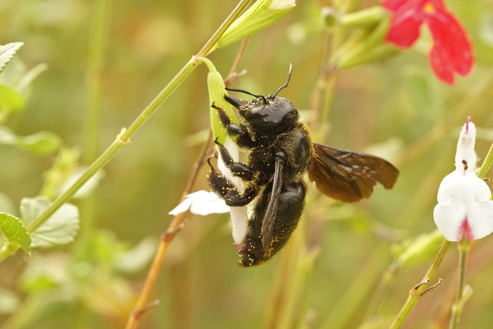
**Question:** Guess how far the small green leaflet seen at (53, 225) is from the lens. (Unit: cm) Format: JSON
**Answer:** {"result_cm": 11.2}

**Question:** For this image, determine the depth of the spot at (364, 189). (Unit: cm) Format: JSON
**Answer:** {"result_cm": 12.0}

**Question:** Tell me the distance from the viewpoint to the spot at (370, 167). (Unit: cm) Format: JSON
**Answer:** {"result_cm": 11.9}

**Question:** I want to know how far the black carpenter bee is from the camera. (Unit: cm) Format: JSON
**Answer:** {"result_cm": 11.0}

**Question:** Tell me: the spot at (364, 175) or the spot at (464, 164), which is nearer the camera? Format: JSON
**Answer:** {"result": "spot at (464, 164)"}

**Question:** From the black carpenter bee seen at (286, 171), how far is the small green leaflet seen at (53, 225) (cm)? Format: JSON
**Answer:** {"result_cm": 3.4}

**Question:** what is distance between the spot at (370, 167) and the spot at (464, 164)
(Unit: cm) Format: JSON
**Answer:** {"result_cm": 2.5}

